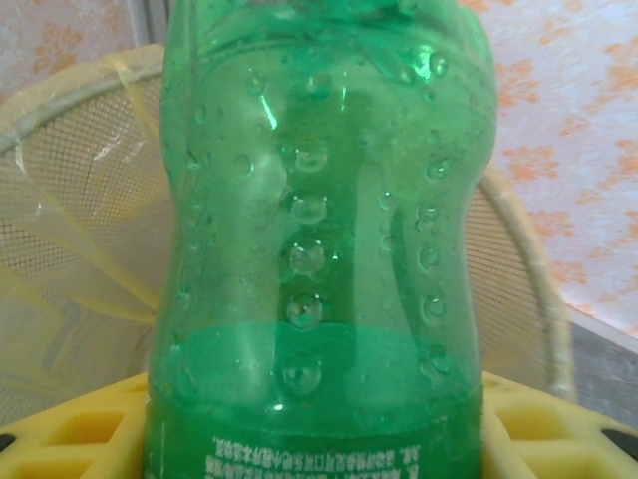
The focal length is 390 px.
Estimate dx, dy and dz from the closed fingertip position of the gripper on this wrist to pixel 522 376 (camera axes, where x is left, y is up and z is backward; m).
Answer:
(-0.093, -0.027, -0.083)

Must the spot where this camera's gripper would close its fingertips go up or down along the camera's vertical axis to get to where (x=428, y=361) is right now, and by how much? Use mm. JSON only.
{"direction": "up", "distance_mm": 16}

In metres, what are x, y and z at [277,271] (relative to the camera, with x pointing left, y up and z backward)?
(0.006, -0.005, -0.060)

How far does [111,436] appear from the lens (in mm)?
68

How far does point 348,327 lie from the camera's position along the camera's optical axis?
57 millimetres

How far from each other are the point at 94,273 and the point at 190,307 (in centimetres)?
21.9

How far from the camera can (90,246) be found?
0.759 feet

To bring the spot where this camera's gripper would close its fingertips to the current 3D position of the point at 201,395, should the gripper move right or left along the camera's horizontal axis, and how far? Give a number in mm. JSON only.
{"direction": "left", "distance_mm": 17}

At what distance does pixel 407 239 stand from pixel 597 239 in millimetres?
495

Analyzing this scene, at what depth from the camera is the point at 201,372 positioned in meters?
0.056

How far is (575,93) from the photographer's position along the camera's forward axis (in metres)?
0.337

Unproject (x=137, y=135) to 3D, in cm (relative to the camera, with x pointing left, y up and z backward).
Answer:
(9.7, 5.7, -21.2)

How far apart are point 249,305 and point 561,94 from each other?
38.9 cm

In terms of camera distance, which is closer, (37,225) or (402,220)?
(402,220)

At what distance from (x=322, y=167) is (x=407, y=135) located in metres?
0.017

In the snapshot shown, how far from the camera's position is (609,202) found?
15.96 inches

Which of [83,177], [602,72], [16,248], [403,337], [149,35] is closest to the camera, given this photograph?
[403,337]

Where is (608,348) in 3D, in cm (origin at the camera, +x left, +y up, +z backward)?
(-39.1, -14.4, -51.6)

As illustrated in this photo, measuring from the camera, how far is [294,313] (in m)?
0.057

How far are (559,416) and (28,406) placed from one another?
0.717 ft

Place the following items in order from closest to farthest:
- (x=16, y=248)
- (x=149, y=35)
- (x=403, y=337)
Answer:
(x=403, y=337)
(x=16, y=248)
(x=149, y=35)

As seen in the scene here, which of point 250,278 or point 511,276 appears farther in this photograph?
point 511,276

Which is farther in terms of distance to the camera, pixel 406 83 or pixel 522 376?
pixel 522 376

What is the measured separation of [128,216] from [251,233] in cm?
21.9

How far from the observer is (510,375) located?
18.2cm

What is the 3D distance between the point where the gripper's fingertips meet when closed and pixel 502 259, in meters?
0.145

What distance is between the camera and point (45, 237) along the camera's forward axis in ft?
0.629
